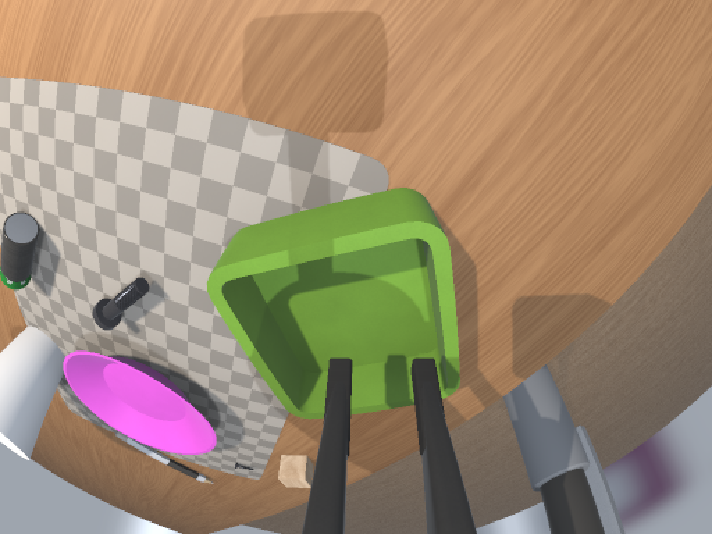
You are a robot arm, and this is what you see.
Question: Does reaching the tray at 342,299 mean moving the hand left or right? Use a full sentence.
Answer: To bring the tool in line with the tray, nudge it left.

Question: Lateral offset, tool tip to the battery? A rough figure will do. Use a full sentence.
Answer: The lateral move that lines the hand up with the battery is 21 cm left.

Question: Which side of the fingers is the block on, and how far over? A rough figure will do. Use a full sentence.
Answer: Taken left-right from the claw, the block is located 7 cm left.

Question: Tell me whether the pencil or the bolt at 120,303 is closer to the end effector's fingertips. Use a full sentence.
Answer: Checking the pencil against the bolt at 120,303, the one nearer my gripper is the bolt.

Question: what's the side-to-side gap from the fingers to the plate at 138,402
A rough figure will do. Use a full sentence.
Answer: Compared with the fingertips, the plate sits off to the side by 20 cm left.

Question: Check which is nearer my gripper tips — the spot at pixel 205,390 or the spot at pixel 130,401. Use a full sentence.
Answer: Between the spot at pixel 130,401 and the spot at pixel 205,390, the end-of-arm tool is nearest to the spot at pixel 205,390.

Question: Should you shift left or right to be lined up with the cup? Use a full sentence.
Answer: With the gripper as reference, the cup sits to the left.

